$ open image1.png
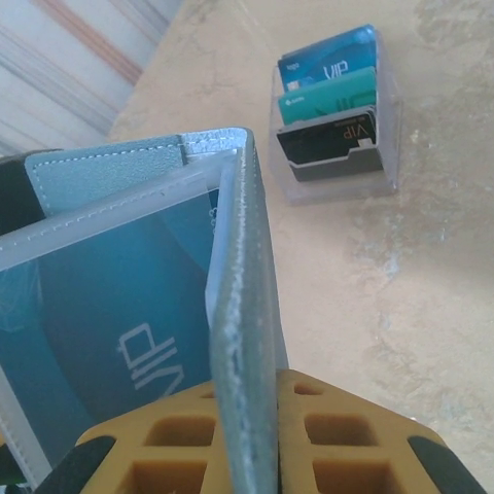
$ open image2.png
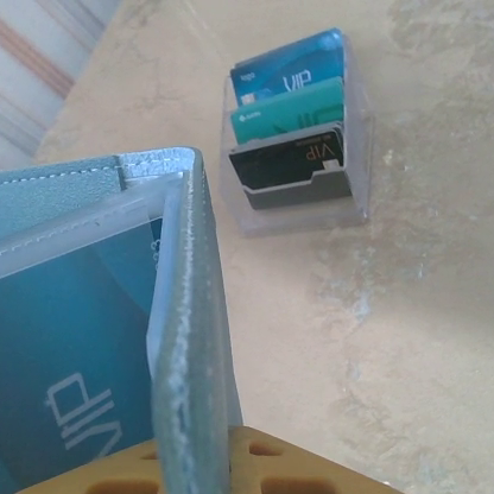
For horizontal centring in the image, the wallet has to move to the right.
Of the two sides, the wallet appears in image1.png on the left.
